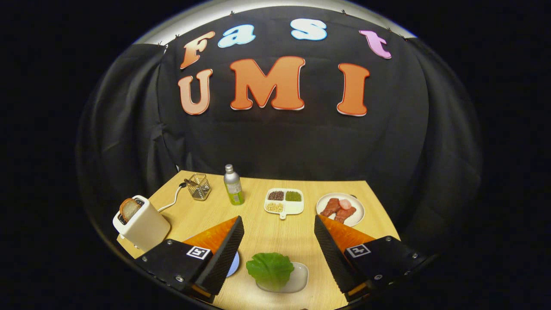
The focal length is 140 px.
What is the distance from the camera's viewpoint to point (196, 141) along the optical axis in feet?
2.664

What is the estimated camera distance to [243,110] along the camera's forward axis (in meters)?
0.643

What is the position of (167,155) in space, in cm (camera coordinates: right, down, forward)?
(-89.5, -4.6, 86.6)

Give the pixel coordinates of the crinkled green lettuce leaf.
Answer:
(270, 269)

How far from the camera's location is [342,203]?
491 millimetres

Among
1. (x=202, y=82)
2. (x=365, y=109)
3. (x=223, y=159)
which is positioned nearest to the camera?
(x=365, y=109)

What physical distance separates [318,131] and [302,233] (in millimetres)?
496

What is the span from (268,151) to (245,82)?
0.422 meters

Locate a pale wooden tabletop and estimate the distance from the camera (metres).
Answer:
(262,226), 0.448 metres

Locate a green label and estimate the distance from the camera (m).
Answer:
(233, 185), 0.495 m

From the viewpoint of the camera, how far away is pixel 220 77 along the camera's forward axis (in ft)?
1.871

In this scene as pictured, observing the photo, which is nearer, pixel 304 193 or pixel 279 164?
pixel 304 193

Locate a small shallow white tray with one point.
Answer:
[299,278]

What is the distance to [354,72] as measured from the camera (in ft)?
1.485

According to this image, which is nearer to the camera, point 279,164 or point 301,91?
point 301,91

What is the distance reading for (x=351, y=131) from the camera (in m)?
0.597

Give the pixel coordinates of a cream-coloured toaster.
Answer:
[144,226]

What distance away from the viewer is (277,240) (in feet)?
1.264

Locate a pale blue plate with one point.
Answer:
(233, 264)

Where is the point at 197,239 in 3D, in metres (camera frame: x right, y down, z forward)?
(-0.067, 0.073, 0.083)

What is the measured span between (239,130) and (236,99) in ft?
0.619

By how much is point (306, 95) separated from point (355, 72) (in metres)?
0.283

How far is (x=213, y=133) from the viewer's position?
0.751 meters
